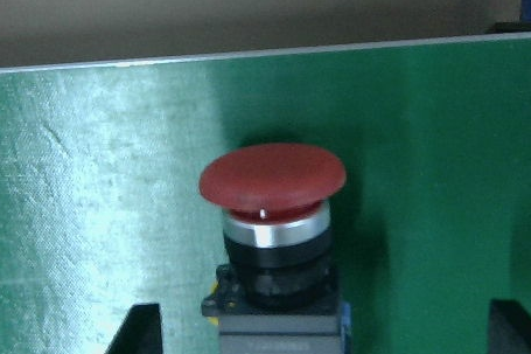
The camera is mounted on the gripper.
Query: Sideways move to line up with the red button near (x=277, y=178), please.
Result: 1.3 cm left
